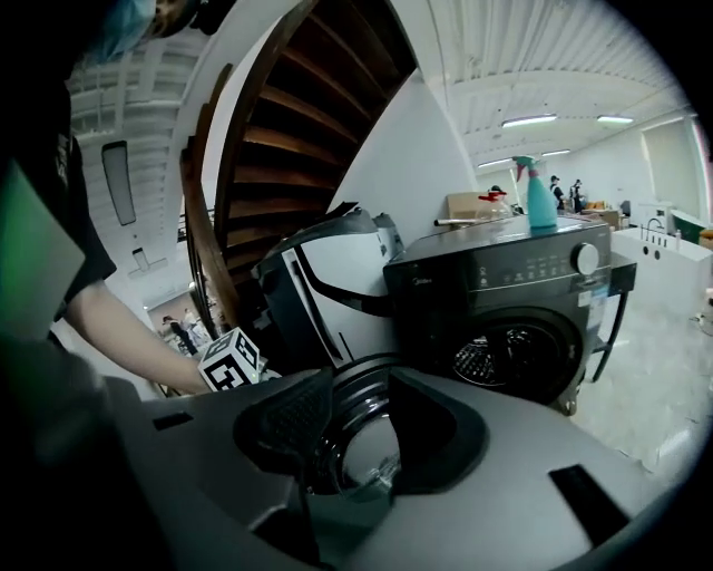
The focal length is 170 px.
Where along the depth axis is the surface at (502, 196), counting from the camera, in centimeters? 75.8 centimeters
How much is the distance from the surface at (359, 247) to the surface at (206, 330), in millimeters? 2968 millimeters
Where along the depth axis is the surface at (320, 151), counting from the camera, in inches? 48.6 inches
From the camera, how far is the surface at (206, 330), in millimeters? 2105 millimeters
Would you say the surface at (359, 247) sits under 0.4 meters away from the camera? no
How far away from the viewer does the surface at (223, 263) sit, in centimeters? 113.5 centimeters
